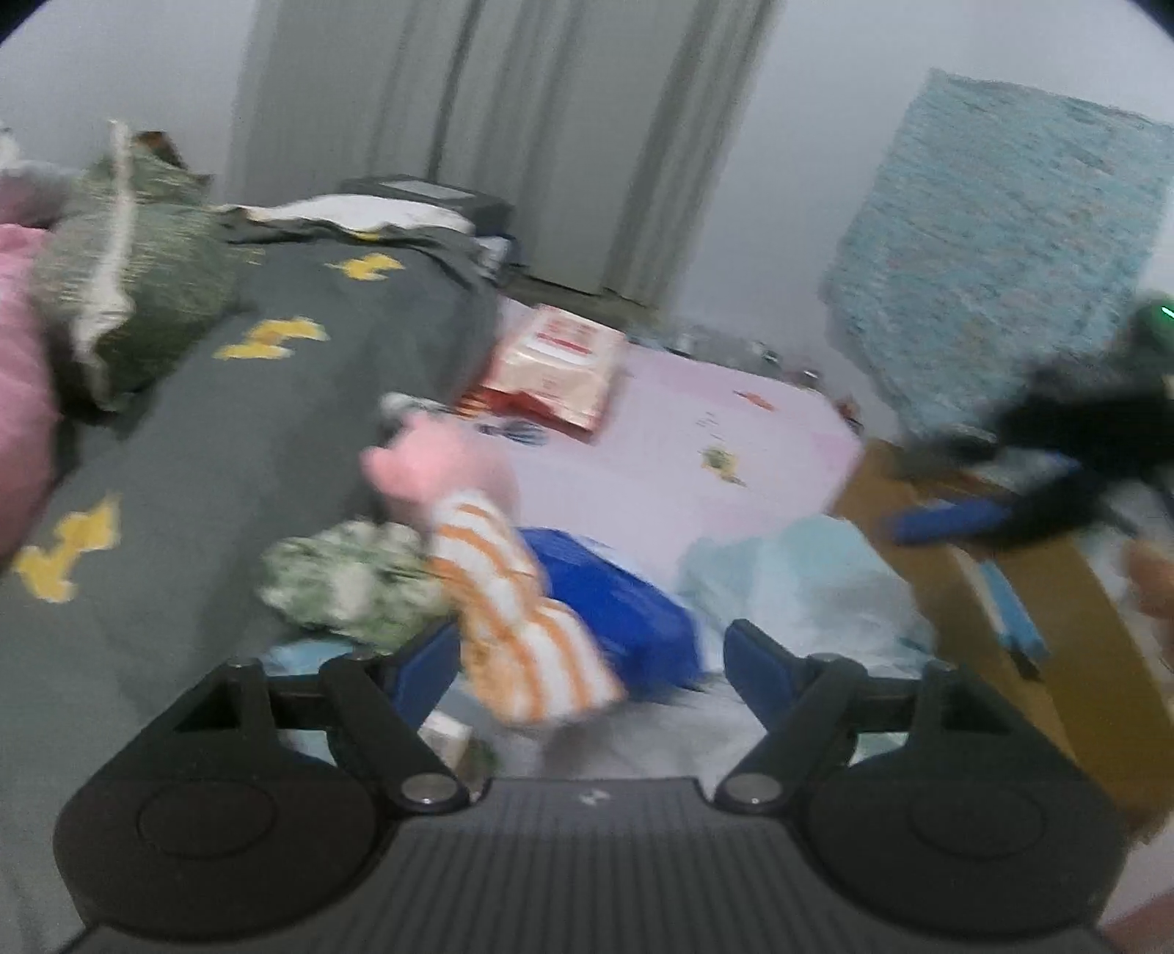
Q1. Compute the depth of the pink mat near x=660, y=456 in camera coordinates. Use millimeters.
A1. 525 millimeters.

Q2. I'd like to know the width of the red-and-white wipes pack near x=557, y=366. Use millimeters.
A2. 117 millimeters.

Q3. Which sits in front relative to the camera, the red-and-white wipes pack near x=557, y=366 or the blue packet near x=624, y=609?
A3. The blue packet.

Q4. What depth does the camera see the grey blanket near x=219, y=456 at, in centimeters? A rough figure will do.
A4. 24 centimeters.

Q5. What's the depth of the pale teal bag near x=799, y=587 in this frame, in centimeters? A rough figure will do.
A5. 29 centimeters.

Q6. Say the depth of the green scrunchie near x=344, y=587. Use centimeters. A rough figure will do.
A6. 22 centimeters.

